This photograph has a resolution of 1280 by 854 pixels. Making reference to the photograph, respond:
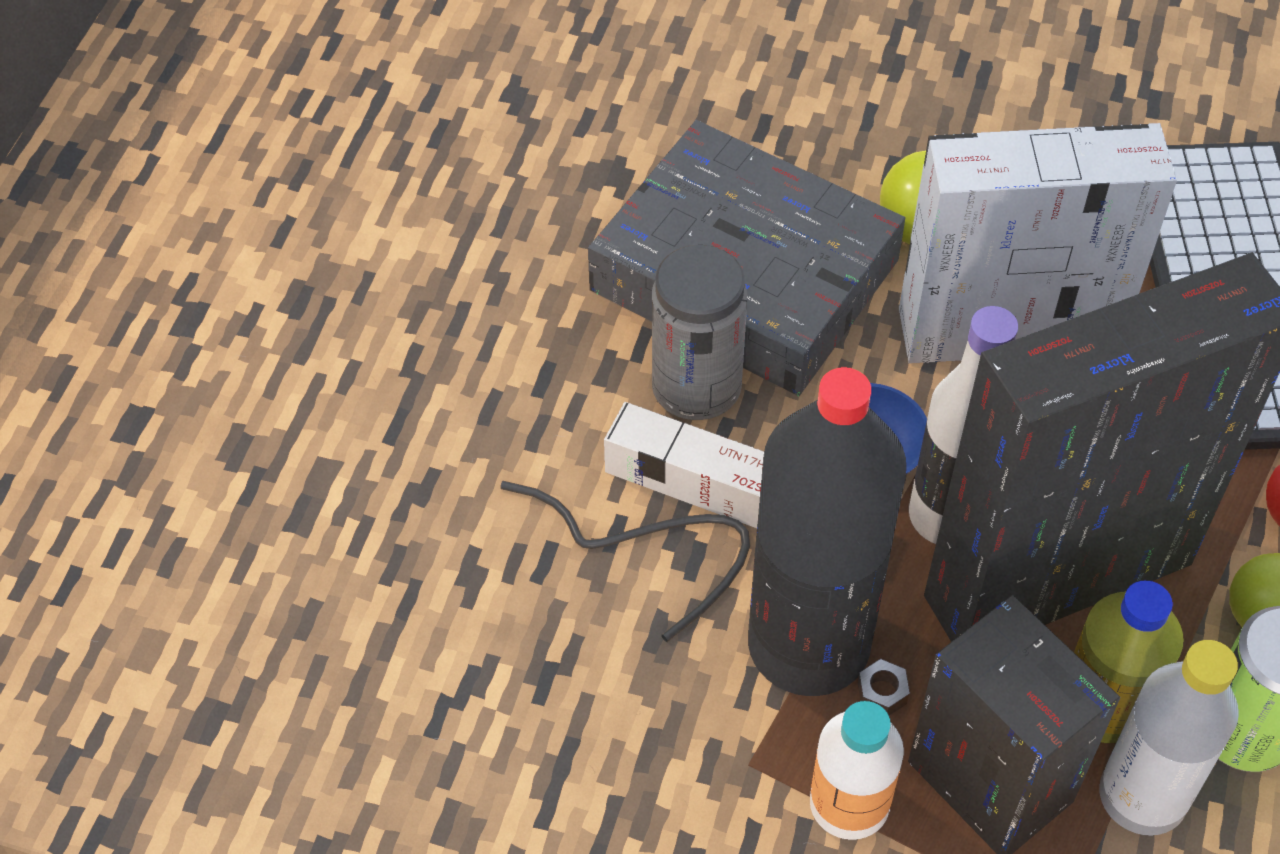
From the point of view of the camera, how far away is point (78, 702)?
1362 mm

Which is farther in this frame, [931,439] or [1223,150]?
[1223,150]

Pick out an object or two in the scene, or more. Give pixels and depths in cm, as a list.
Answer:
- bottle [1130,644]: 124.8 cm

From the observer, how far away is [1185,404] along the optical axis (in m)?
1.20

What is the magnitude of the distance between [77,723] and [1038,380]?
0.70 metres

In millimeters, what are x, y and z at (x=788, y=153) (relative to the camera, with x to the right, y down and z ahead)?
(126, -232, 1647)

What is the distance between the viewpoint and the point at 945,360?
1520 mm

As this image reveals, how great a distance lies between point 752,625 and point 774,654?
27mm

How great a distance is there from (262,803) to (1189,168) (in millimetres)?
905

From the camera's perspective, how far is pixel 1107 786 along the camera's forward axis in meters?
1.30

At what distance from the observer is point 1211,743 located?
3.895 ft

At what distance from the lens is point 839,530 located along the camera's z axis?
1.17 m

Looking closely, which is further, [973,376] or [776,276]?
[776,276]

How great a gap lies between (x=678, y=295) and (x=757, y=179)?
0.21 m

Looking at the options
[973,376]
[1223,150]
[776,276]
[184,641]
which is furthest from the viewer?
[1223,150]

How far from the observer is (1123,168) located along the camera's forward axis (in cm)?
136.4

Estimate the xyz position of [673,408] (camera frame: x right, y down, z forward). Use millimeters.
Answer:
(26, -14, 1483)

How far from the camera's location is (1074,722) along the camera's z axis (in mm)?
1171
